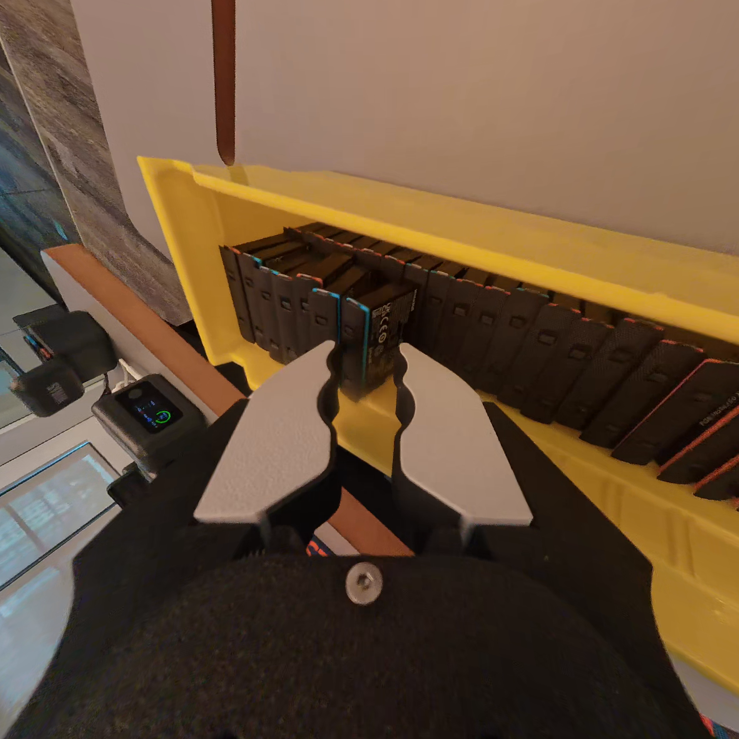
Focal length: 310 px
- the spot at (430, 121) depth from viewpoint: 5.9 inches
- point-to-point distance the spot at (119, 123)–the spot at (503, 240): 15.1 inches
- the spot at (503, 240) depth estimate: 3.2 inches
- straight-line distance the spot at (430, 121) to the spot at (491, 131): 1.2 inches
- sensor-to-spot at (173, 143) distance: 10.1 inches
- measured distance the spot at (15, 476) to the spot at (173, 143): 163.8 inches
